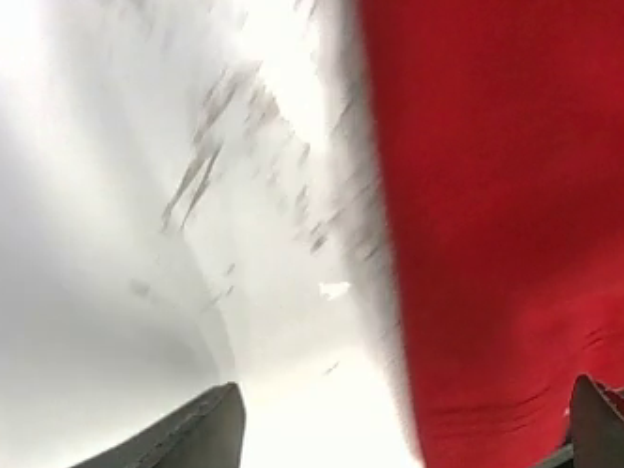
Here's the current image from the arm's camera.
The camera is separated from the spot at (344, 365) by 16.8 centimetres.
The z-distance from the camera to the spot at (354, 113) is 14.7 centimetres.
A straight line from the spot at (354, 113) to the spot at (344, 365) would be 5.7 centimetres long.
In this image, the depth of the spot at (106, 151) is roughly 13.5 centimetres.
